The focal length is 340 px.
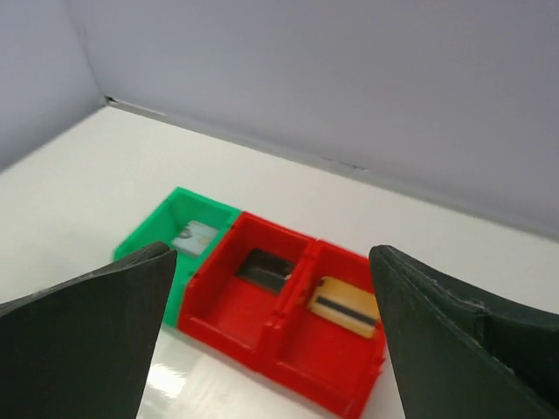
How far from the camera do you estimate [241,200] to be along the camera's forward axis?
63.2 cm

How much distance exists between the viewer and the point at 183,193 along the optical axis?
1.758 ft

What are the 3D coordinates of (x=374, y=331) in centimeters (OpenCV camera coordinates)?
(12.5, 16.0, 43.9)

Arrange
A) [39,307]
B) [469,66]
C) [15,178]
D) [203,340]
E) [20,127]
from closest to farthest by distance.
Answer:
[39,307]
[203,340]
[469,66]
[15,178]
[20,127]

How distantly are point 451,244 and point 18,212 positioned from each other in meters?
0.76

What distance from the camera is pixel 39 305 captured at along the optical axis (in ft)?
0.23

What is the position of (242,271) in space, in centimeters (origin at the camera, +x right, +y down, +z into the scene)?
(-5.2, 9.8, 51.6)

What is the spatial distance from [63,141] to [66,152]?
0.04m

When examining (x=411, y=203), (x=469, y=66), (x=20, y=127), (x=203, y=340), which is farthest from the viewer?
(x=20, y=127)

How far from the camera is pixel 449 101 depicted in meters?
0.51

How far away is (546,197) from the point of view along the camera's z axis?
0.55m

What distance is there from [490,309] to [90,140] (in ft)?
2.79

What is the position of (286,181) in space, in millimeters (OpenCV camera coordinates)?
(17, -50, 667)

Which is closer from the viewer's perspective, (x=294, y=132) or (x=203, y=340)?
(x=203, y=340)

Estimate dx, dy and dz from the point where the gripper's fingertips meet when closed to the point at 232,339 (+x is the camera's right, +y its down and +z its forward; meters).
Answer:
(-0.051, 0.140, 0.260)

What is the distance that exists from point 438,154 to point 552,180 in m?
0.17

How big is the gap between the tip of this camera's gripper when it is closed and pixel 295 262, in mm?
372

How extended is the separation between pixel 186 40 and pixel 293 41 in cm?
23.5

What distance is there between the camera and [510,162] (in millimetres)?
534

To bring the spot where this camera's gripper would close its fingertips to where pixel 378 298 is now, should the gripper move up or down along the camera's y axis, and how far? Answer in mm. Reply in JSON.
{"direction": "down", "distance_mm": 18}

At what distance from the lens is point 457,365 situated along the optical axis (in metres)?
0.08

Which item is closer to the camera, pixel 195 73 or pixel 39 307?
pixel 39 307

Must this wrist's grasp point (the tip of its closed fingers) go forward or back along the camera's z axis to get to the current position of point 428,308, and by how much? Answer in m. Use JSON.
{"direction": "back", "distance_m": 0.057}

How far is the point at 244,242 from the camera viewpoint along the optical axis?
52.2cm

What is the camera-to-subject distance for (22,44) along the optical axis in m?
0.71

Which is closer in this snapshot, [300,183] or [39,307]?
[39,307]

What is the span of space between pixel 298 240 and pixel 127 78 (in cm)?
64.1
